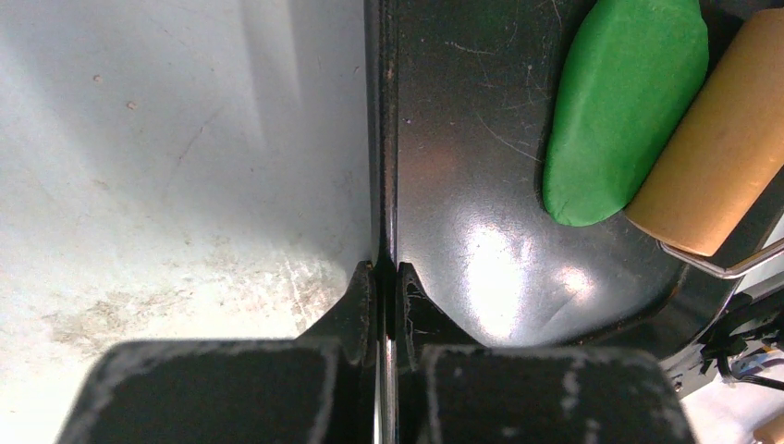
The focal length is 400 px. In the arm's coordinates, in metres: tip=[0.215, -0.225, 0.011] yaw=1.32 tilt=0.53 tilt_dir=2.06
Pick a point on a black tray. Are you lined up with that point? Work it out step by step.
Black tray: at (471, 185)
Where the gripper would land: (382, 262)
Error right in the picture ~ 0.035 m
Error up in the picture ~ 0.027 m
Picture right, in the arm's axes = (cos(yaw), sin(yaw)) = (cos(1.32), sin(1.32)) = (0.248, 0.969)
Picture up, in the arm's axes = (-sin(yaw), cos(yaw)) = (-0.969, 0.248)
Move = error right * picture right + error up * picture up = 0.035 * (0.248, 0.969) + 0.027 * (-0.969, 0.248) = (-0.017, 0.041) m
Target = tip + move = (0.215, -0.225) + (-0.017, 0.041) = (0.198, -0.184) m
Length of the move = sqrt((-0.017)**2 + 0.041**2) = 0.044 m
Lined up (within 0.02 m)? 0.044 >= 0.02, so no
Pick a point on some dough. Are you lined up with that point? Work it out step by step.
Dough: at (621, 106)
Where the gripper would land: (382, 262)
Error right in the picture ~ 0.098 m
Error up in the picture ~ 0.051 m
Picture right, in the arm's axes = (cos(yaw), sin(yaw)) = (cos(1.32), sin(1.32)) = (0.248, 0.969)
Picture up, in the arm's axes = (-sin(yaw), cos(yaw)) = (-0.969, 0.248)
Move = error right * picture right + error up * picture up = 0.098 * (0.248, 0.969) + 0.051 * (-0.969, 0.248) = (-0.025, 0.108) m
Target = tip + move = (0.215, -0.225) + (-0.025, 0.108) = (0.190, -0.117) m
Length of the move = sqrt((-0.025)**2 + 0.108**2) = 0.111 m
Lined up (within 0.02 m)? 0.111 >= 0.02, so no
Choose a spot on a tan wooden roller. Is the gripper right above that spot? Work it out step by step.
Tan wooden roller: at (716, 162)
Where the gripper would land: (382, 262)
Error right in the picture ~ 0.134 m
Error up in the picture ~ 0.030 m
Picture right, in the arm's axes = (cos(yaw), sin(yaw)) = (cos(1.32), sin(1.32)) = (0.248, 0.969)
Picture up, in the arm's axes = (-sin(yaw), cos(yaw)) = (-0.969, 0.248)
Move = error right * picture right + error up * picture up = 0.134 * (0.248, 0.969) + 0.030 * (-0.969, 0.248) = (0.004, 0.137) m
Target = tip + move = (0.215, -0.225) + (0.004, 0.137) = (0.219, -0.088) m
Length of the move = sqrt(0.004**2 + 0.137**2) = 0.137 m
Lined up (within 0.02 m)? 0.137 >= 0.02, so no
